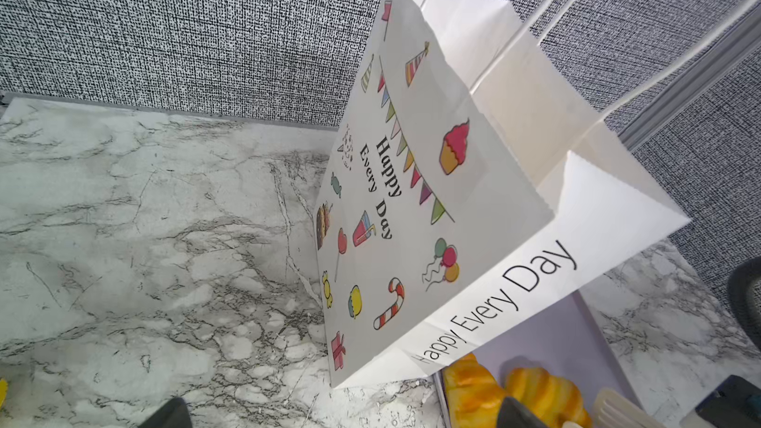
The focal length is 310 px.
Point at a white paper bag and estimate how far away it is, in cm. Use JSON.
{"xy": [478, 208], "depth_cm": 13.8}
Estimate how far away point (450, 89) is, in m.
0.152
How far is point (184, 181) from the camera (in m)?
0.410
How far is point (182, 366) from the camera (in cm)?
29.7
